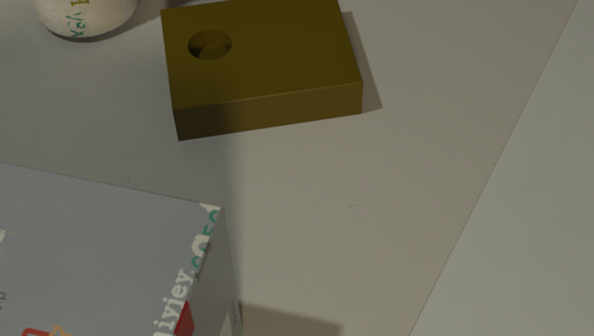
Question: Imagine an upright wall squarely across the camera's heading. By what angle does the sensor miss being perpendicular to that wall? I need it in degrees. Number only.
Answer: 38

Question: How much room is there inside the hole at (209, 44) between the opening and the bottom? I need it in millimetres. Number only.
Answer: 10

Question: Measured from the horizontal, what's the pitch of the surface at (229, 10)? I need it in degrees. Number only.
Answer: 0

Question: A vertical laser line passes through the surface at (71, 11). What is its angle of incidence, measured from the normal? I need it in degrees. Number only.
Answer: 90

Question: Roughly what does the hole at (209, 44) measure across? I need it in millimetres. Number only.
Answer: 21

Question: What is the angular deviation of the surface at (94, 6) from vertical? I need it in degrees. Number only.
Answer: 0

